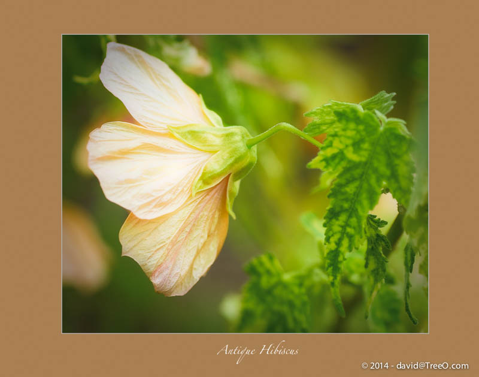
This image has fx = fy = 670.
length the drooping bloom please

58 millimetres

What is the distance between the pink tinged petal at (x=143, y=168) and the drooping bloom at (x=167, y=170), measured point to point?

6 millimetres

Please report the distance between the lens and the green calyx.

163 millimetres

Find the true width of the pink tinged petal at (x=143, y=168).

27 millimetres

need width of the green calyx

25 millimetres

